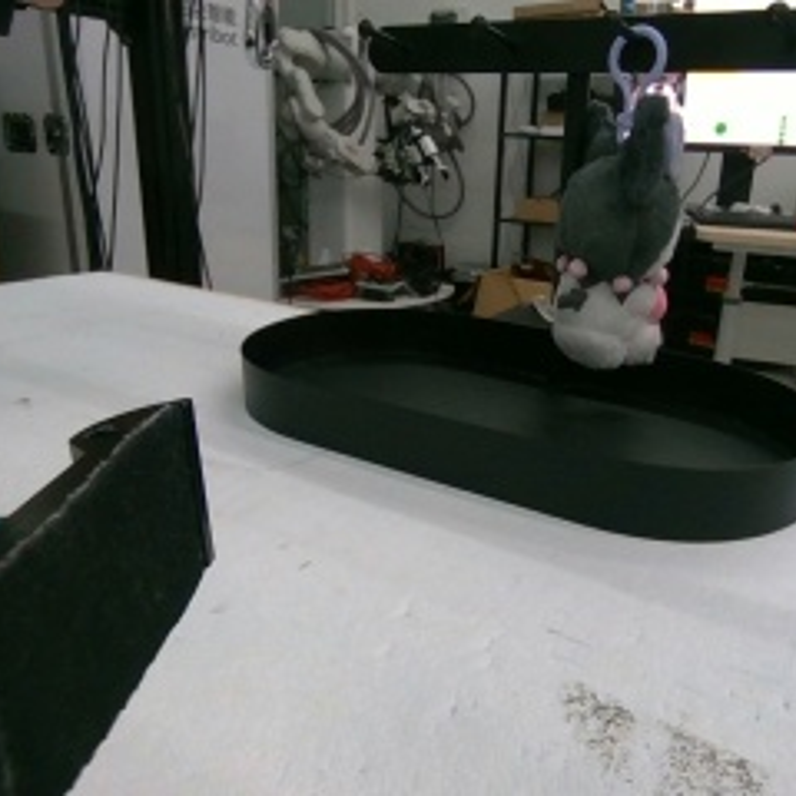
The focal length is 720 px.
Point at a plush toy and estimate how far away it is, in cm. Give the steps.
Position in the image: (618, 207)
Opposite edges: (612, 367), (623, 142)
Size in pixels = sqrt((623 - 612)^2 + (367 - 142)^2) = 225 px
Real size: about 10.6 cm
Depth = focal length * real size / size in pixels = 720 * 10.6 / 225 = 33.9 cm
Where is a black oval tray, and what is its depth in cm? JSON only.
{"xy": [432, 389], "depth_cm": 40.8}
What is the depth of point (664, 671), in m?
0.196
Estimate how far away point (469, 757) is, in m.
0.166
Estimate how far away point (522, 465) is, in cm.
27.7
